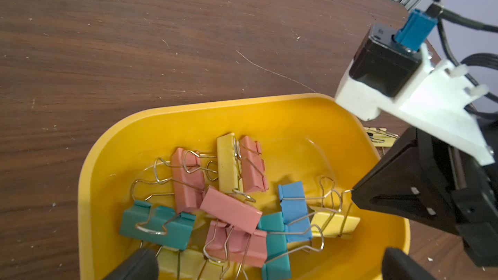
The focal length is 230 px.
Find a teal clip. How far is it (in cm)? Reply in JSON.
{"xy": [162, 227], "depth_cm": 18.0}
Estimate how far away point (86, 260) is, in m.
0.12
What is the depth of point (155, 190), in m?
0.21
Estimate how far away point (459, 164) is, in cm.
13.8
